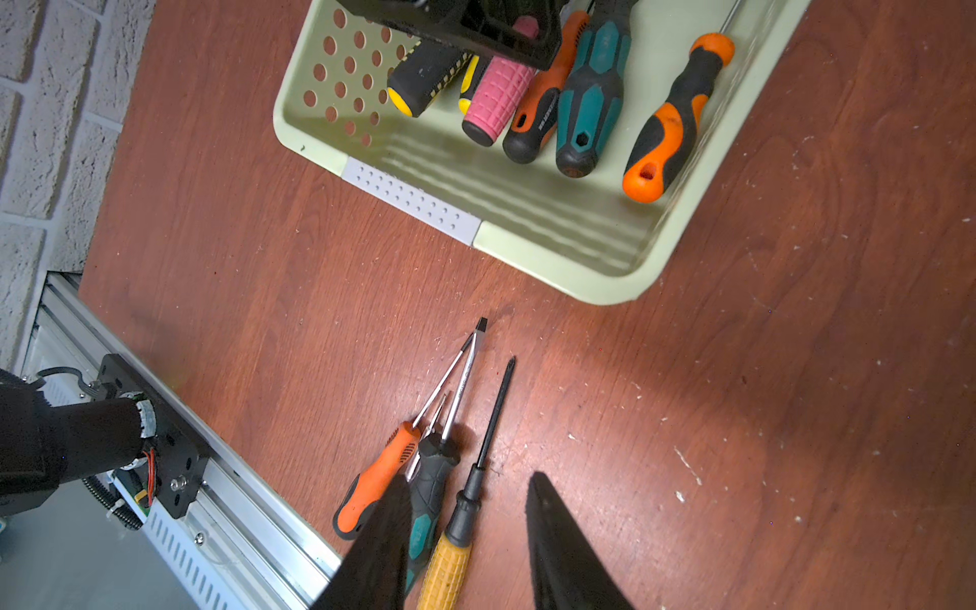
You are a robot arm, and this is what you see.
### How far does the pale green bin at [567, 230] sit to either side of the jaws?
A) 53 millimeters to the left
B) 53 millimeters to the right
B

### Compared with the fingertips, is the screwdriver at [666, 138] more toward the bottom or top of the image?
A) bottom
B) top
B

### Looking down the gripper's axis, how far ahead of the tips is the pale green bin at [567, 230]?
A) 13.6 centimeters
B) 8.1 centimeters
A

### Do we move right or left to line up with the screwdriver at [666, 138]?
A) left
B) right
B

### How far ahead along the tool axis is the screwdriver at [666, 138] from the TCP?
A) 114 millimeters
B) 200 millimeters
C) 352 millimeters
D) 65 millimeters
A

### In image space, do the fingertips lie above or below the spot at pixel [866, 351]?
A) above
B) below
B

